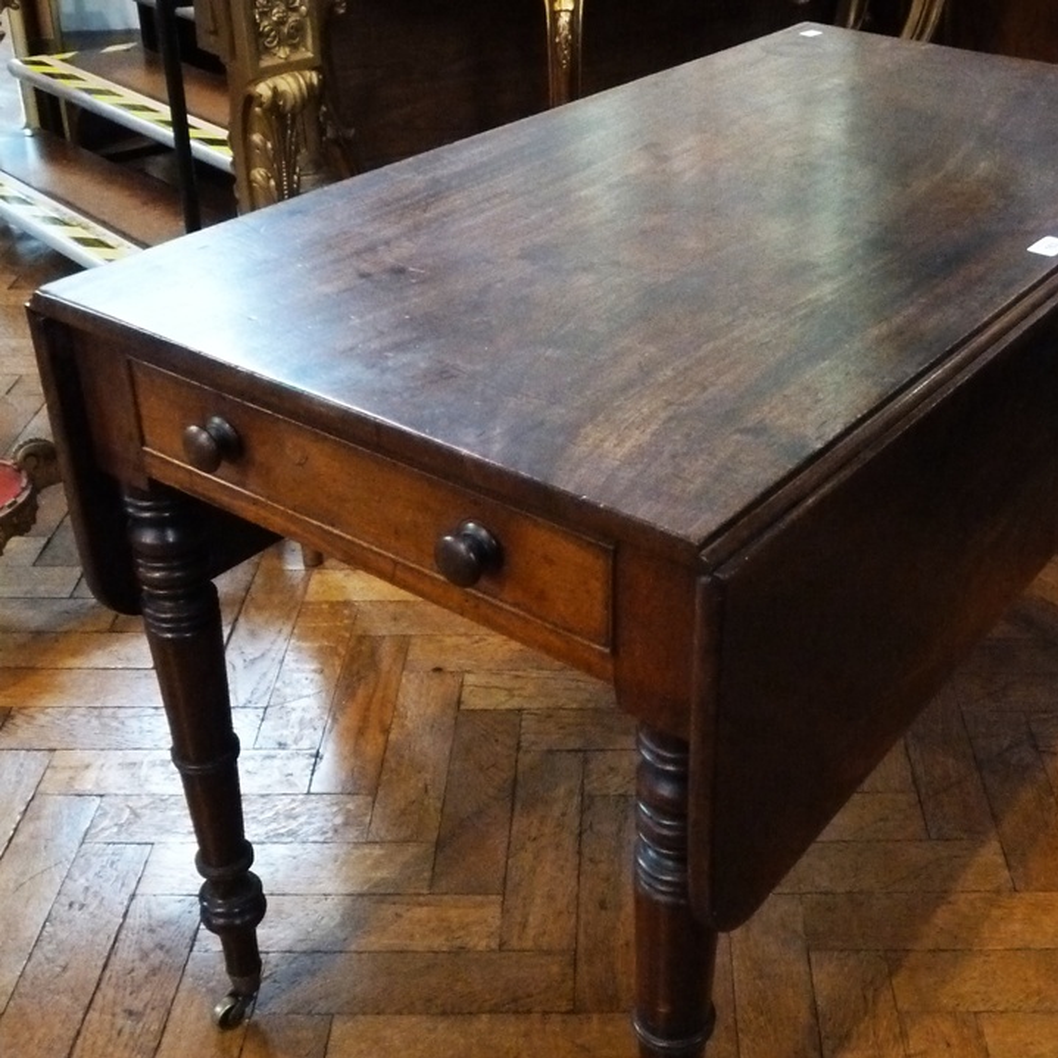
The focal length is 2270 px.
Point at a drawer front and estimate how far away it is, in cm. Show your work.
Location: (375, 505)
Opposite edges: (137, 408), (609, 602)
Size in pixels = sqrt((609 - 137)^2 + (602 - 408)^2) = 510 px
True size ≈ 39.6 cm
Depth = focal length * true size / size in pixels = 2270 * 39.6 / 510 = 176.3 cm
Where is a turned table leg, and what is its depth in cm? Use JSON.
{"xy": [668, 1019], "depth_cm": 186.2}
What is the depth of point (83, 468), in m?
1.942
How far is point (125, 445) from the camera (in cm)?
190.1
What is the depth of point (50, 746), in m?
2.729
